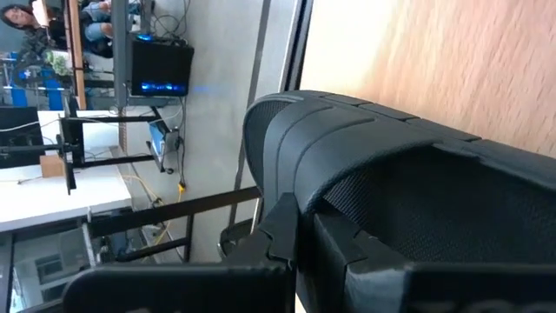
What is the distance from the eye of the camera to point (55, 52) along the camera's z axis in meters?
2.603

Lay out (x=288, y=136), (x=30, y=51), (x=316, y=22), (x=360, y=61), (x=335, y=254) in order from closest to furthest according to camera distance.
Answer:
1. (x=335, y=254)
2. (x=288, y=136)
3. (x=360, y=61)
4. (x=316, y=22)
5. (x=30, y=51)

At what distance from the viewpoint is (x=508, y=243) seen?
0.114 meters

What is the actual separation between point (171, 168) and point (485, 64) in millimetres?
3414

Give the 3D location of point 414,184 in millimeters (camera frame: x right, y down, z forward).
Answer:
(64, 12, 132)

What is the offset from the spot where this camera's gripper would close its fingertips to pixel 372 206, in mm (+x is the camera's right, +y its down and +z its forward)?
(34, 4, 26)

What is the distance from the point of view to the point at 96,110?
2.902 meters

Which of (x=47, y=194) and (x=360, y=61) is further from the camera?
(x=47, y=194)

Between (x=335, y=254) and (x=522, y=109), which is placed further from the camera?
(x=522, y=109)

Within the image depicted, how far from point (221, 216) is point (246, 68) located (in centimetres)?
134.2

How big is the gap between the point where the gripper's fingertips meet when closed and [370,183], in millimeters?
44

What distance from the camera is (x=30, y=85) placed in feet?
10.404

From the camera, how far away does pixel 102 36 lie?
9.179 feet

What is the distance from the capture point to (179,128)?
300.9 centimetres

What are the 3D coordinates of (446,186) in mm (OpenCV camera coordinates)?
(76, 12, 126)

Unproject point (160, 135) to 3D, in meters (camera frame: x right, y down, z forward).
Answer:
(-1.291, -0.257, 3.032)

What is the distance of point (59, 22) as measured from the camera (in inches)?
101.50

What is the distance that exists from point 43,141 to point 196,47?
1.823 meters

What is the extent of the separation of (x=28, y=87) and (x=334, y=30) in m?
4.218

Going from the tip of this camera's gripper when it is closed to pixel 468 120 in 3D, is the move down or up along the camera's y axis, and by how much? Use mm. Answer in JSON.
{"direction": "up", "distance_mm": 37}

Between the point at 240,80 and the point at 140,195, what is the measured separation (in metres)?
3.013

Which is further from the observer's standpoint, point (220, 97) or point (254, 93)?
point (220, 97)

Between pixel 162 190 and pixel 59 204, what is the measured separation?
5.633ft

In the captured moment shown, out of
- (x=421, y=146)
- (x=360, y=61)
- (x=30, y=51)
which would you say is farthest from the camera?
(x=30, y=51)

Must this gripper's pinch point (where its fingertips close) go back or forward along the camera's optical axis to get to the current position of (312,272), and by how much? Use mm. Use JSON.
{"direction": "back", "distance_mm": 23}

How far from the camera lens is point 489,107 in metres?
0.122

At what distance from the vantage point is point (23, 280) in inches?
146.49
